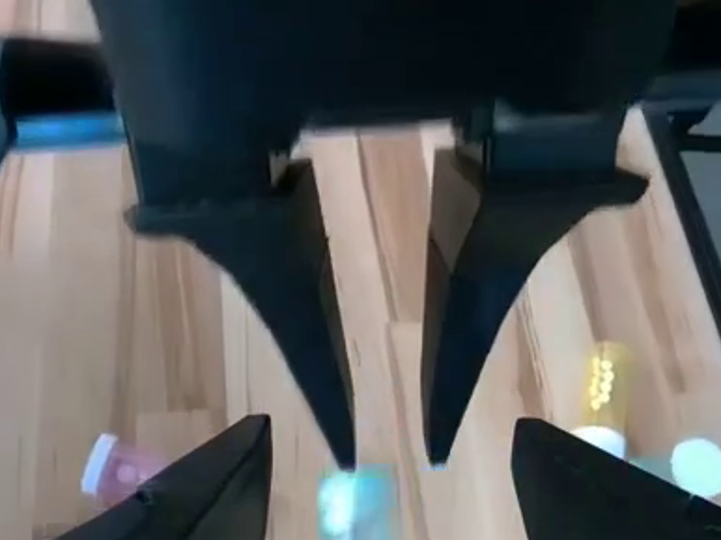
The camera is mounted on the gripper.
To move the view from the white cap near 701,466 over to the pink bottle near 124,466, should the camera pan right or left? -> Left.
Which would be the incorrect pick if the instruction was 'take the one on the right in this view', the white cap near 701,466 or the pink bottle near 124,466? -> The pink bottle.
